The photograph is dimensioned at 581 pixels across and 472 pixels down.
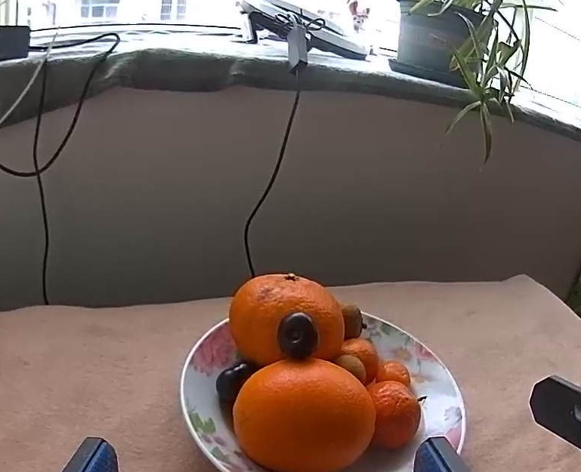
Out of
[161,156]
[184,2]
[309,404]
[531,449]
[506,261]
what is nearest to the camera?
[309,404]

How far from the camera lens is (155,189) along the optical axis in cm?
48.1

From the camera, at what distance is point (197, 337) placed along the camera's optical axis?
0.347 m

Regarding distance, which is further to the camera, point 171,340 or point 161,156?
point 161,156

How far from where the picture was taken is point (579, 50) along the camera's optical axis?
155.1 centimetres

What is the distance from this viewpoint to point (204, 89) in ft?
1.502

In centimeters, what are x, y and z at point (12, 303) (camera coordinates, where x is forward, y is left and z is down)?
(47.1, 32.5, 6.7)

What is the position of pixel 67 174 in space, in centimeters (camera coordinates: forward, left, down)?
(44.0, 22.7, -7.1)

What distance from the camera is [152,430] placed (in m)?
0.259

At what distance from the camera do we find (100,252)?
0.486m

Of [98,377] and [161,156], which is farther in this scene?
[161,156]

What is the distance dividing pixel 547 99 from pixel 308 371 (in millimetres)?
1786

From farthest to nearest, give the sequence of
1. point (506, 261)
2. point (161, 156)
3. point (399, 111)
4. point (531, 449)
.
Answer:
point (506, 261) > point (399, 111) > point (161, 156) > point (531, 449)

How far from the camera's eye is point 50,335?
0.320 meters

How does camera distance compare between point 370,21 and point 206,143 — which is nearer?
point 206,143

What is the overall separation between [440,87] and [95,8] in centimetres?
96.8

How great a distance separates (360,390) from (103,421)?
0.161 meters

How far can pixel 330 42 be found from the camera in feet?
2.412

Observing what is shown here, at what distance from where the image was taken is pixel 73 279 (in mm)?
487

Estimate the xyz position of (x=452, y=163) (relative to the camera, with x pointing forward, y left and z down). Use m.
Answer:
(0.599, -0.217, -0.103)

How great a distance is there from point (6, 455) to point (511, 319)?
46.0 centimetres

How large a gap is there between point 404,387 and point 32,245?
40.8 centimetres

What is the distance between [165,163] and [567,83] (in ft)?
5.916
